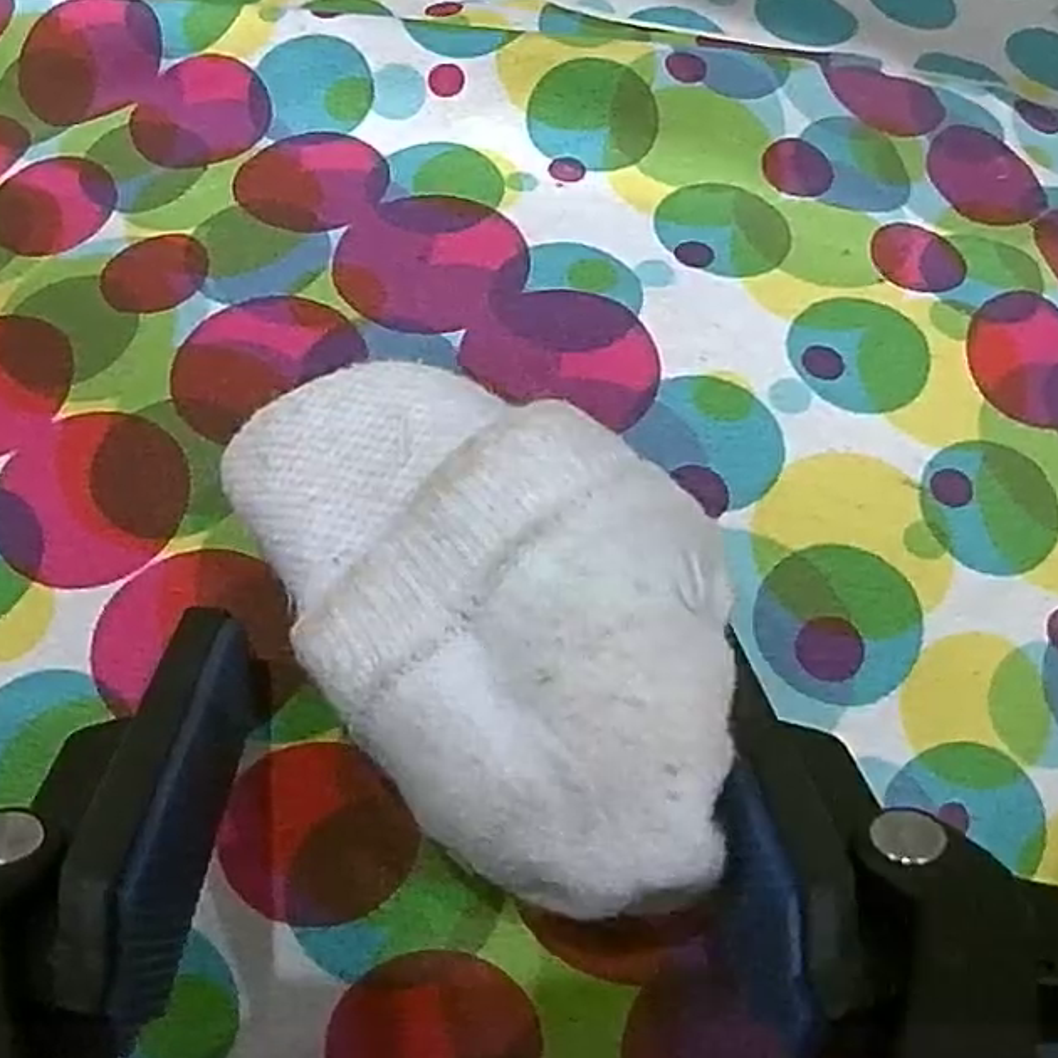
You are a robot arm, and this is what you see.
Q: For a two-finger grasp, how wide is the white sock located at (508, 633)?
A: 4 cm
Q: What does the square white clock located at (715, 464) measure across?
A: Not in frame
